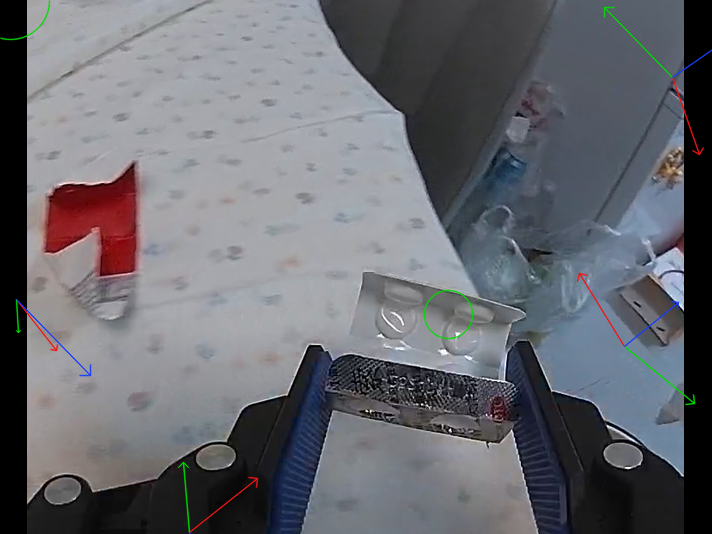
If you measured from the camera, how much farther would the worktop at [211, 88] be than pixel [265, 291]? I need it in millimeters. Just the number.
88
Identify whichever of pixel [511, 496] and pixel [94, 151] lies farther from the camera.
pixel [94, 151]
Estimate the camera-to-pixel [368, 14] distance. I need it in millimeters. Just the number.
694
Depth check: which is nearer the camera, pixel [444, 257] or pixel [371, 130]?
pixel [444, 257]
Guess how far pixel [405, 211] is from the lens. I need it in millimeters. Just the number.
262
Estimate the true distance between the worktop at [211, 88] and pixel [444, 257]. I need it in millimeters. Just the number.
178
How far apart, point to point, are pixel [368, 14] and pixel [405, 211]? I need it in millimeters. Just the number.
544
